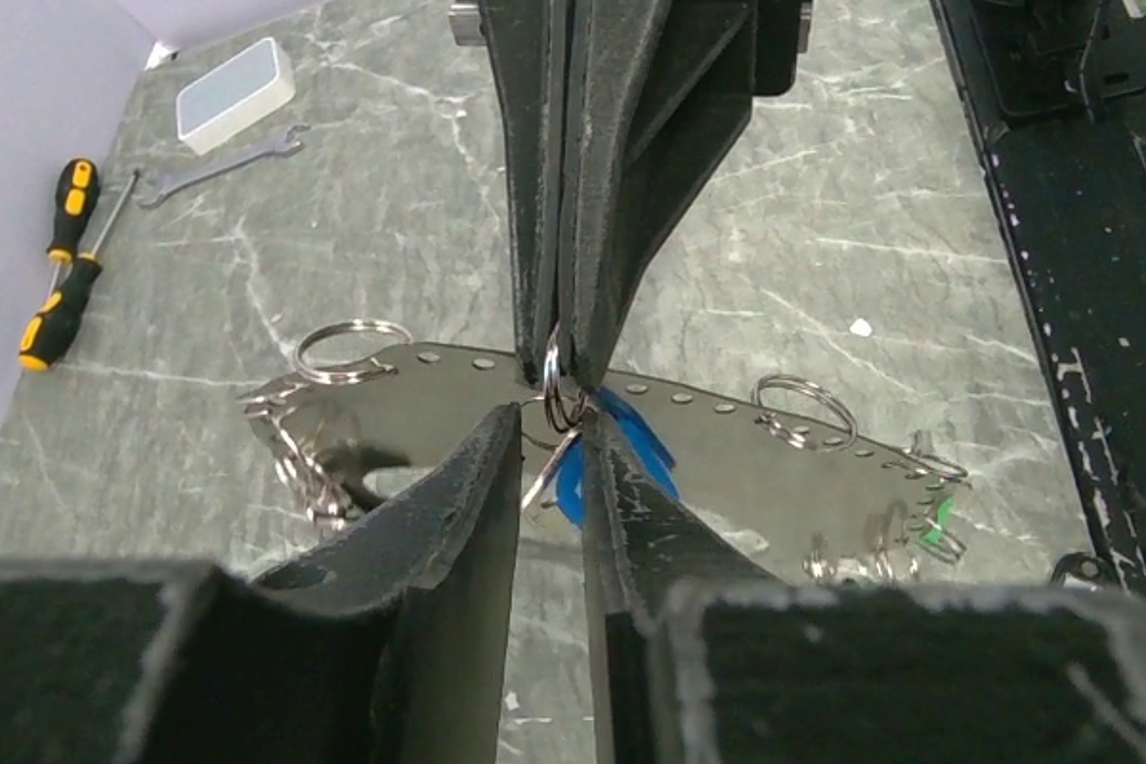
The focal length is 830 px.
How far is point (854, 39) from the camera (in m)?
0.49
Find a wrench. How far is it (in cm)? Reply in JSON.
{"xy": [161, 184], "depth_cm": 70.4}
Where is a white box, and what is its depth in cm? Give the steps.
Location: (245, 84)
Endpoints: (178, 132), (289, 61)
Span in the image = √((289 − 178)² + (132 − 61)²) = 132 px
Actual span ≈ 11.3 cm
Distance from the camera = focal length × actual span ÷ span in the image = 830 × 11.3 ÷ 132 = 71.1 cm
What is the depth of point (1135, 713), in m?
0.03
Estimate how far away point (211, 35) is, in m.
0.85
